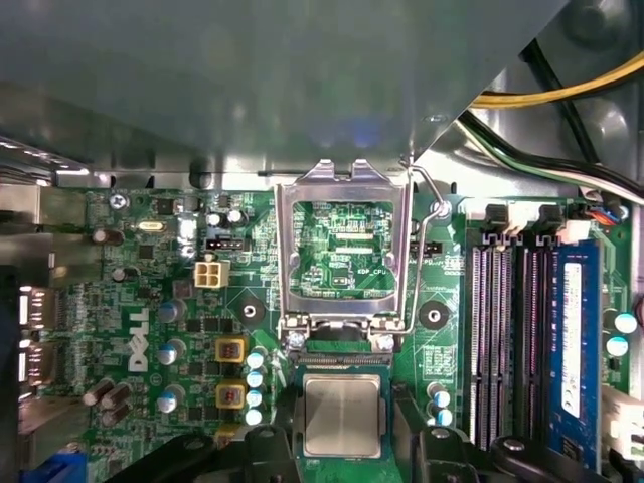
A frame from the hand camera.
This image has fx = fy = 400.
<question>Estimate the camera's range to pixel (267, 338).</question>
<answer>16.3 cm.</answer>
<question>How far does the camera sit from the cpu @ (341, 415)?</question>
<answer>15.4 cm.</answer>
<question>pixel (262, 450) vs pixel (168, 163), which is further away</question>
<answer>Pixel (168, 163).</answer>
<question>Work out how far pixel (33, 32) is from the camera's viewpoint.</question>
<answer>6.1 cm.</answer>
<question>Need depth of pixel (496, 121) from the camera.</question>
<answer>17.1 cm.</answer>
